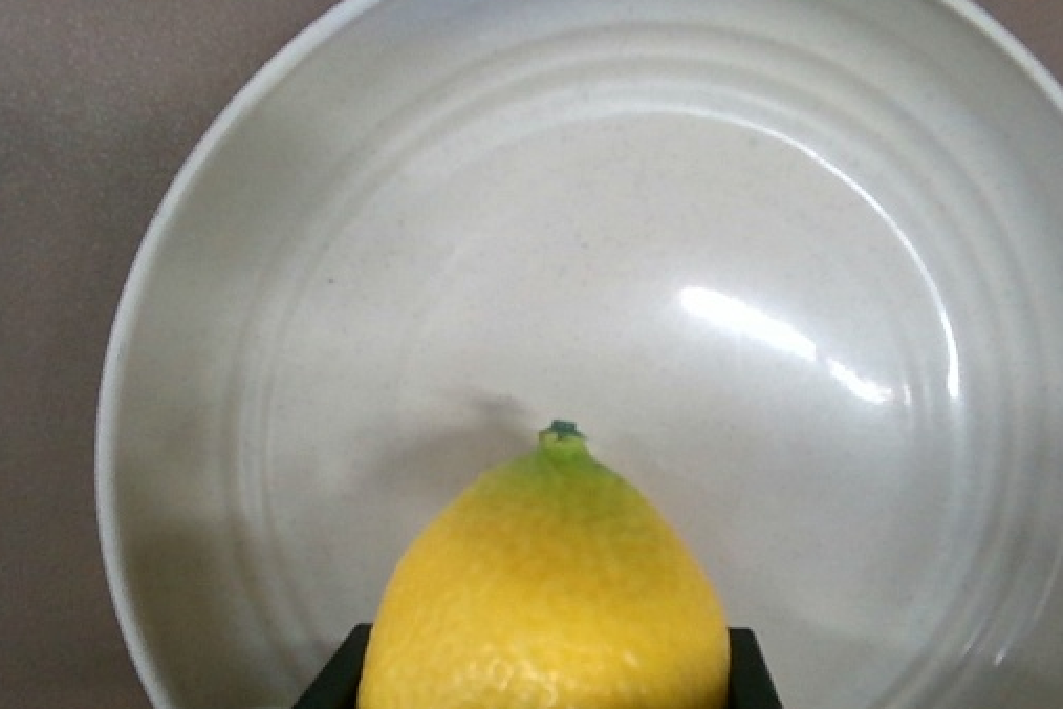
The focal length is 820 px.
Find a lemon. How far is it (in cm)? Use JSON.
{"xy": [544, 680], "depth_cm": 10.9}
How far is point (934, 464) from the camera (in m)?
0.170
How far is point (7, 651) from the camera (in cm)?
15.7
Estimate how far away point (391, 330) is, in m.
0.150
